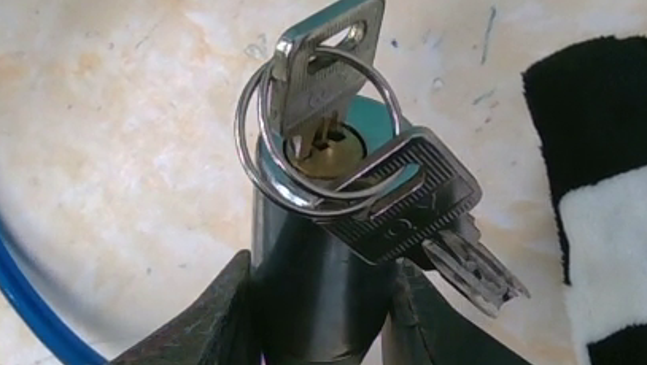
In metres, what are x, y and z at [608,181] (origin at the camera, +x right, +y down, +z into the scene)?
(0.100, 0.000, 0.237)

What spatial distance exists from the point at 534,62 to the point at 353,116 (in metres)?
0.19

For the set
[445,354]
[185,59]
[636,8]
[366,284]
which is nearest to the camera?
[445,354]

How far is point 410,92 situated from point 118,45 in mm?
144

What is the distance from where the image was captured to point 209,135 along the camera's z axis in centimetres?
31.4

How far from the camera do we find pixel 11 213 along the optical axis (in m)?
0.34

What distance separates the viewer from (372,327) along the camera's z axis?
11.8cm

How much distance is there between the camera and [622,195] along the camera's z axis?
235 mm

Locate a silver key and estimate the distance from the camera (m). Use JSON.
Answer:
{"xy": [329, 73], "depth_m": 0.097}

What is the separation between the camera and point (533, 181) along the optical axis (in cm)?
27.1

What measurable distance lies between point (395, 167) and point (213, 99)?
227 millimetres

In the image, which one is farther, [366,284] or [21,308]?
[21,308]

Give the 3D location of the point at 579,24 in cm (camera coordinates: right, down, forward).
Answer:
(10.2, -6.3, 26.9)

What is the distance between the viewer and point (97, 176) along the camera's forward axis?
32.9 cm

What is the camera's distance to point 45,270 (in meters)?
0.33

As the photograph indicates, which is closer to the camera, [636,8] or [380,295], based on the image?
[380,295]

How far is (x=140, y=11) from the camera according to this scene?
32.8cm

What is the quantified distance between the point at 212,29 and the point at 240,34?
1.5cm
